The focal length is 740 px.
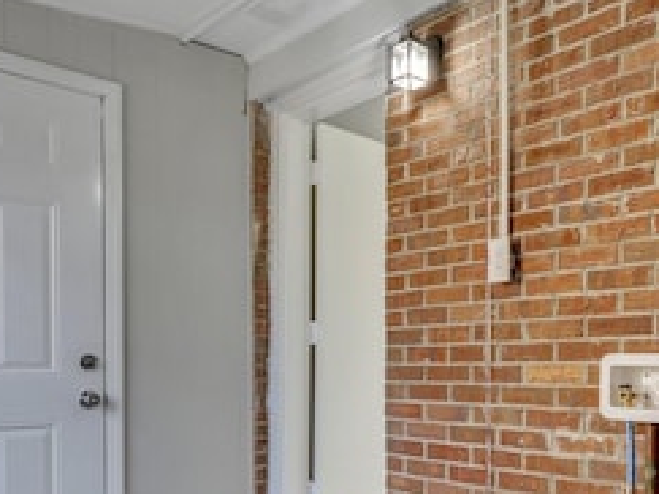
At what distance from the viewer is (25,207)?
306 cm

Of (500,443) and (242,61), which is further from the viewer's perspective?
(242,61)

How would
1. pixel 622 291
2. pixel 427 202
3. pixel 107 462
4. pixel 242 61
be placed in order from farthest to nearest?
pixel 242 61 → pixel 107 462 → pixel 427 202 → pixel 622 291

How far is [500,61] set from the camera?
236 centimetres

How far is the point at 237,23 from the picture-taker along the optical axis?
3314 mm

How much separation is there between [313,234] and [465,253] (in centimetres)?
124

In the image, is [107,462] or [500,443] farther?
[107,462]

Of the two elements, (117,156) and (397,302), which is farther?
(117,156)

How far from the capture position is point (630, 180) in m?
1.91

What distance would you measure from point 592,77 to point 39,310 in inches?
84.6

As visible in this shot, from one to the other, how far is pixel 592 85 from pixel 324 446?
2094 millimetres

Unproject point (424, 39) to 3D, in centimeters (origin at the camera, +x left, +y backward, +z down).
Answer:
(-35, -270, -70)

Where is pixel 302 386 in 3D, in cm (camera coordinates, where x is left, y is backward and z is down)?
(10, -338, 64)

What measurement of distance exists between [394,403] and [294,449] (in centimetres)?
88

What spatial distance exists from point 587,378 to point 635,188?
20.9 inches

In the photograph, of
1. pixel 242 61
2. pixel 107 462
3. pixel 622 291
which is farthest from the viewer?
pixel 242 61

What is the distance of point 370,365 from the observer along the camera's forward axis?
146 inches

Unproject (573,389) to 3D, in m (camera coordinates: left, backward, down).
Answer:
(-0.69, -1.98, 0.40)

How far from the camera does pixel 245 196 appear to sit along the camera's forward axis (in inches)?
141

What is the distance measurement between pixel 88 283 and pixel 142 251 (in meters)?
0.26

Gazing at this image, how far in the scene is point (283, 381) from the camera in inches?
133

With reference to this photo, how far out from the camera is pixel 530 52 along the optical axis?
7.46 feet

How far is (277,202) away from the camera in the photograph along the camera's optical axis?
11.5 ft
